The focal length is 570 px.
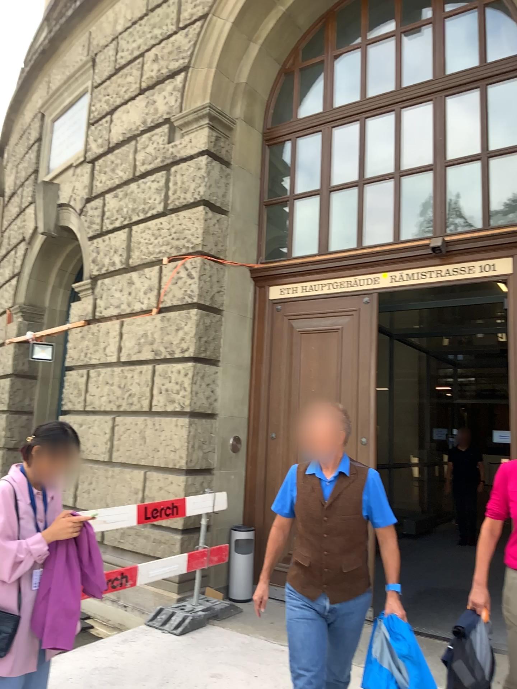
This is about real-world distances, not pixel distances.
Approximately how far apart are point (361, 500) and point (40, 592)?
141 centimetres

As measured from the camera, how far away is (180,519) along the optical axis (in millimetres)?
4500

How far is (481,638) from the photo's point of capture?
2686 millimetres

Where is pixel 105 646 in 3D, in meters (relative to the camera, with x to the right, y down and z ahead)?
(-1.09, 2.15, 4.06)

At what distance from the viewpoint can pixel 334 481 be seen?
2.69 metres

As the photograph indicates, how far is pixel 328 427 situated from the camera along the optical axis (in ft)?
8.83

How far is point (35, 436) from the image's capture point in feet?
7.64

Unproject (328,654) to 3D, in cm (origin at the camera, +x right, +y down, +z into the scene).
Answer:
(31, 141, 259)

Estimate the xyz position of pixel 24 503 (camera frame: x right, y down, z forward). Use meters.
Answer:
(-0.93, 0.63, 2.26)

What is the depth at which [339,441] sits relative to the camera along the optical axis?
2.72 m

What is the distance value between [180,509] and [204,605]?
96 centimetres

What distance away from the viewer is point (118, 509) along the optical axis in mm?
4168

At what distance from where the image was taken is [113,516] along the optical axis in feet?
13.3

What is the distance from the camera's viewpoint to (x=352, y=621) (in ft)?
8.79

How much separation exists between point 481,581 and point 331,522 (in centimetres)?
82

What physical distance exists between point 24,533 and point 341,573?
4.58 feet
